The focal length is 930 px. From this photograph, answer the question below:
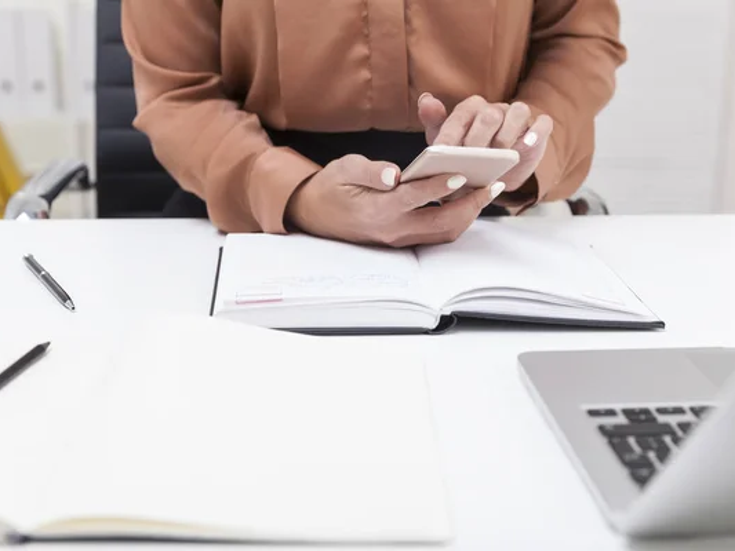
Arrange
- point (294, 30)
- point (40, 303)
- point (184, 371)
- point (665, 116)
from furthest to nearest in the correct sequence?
point (665, 116) → point (294, 30) → point (40, 303) → point (184, 371)

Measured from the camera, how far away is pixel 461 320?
0.80m

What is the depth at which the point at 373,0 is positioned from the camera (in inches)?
42.6

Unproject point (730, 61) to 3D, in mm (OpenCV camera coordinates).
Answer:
(909, -538, 2327)

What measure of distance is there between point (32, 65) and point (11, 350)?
207 centimetres

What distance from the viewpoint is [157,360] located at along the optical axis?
630mm

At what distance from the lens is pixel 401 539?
474 millimetres

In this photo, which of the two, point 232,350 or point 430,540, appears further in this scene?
point 232,350

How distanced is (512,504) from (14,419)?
12.1 inches

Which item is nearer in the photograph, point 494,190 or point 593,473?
point 593,473

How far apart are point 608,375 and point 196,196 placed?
0.74 metres

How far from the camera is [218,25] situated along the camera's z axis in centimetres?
116

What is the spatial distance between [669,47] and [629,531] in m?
2.06

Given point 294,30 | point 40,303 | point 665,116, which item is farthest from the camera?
point 665,116

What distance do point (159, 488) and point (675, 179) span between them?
2.17 meters

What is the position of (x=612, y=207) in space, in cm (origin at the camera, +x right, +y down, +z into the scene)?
(65, -18, 245)

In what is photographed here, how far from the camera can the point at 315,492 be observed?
0.50 m

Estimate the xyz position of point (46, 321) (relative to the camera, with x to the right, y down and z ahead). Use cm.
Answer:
(-27, 4, 78)

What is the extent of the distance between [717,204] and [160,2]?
1775 mm

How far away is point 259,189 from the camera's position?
102 centimetres

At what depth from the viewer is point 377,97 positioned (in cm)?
114

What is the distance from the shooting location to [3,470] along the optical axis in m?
0.52
